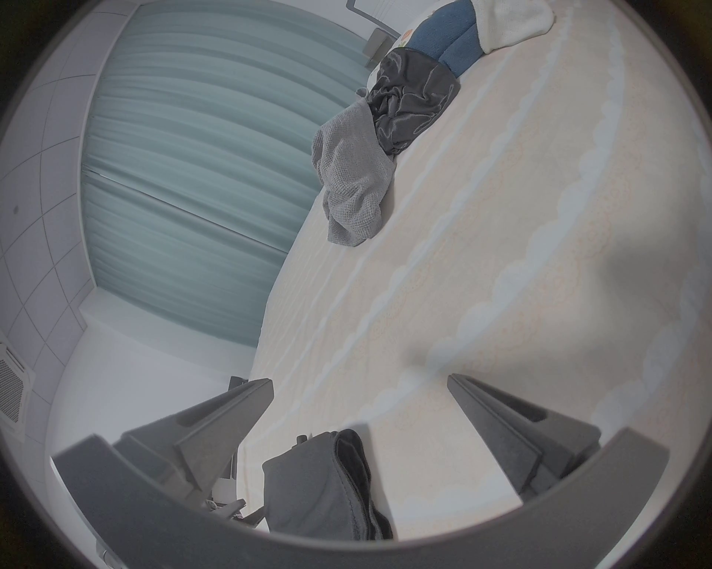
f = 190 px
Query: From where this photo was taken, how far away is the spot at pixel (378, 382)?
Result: 14.2 centimeters
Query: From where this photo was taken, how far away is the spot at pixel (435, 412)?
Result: 9.3 centimeters
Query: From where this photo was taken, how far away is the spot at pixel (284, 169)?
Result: 116.1 centimeters
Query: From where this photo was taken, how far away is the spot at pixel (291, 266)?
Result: 89.4 centimeters
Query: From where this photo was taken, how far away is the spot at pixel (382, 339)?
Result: 15.7 centimeters
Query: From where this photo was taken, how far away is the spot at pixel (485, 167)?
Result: 11.5 centimeters
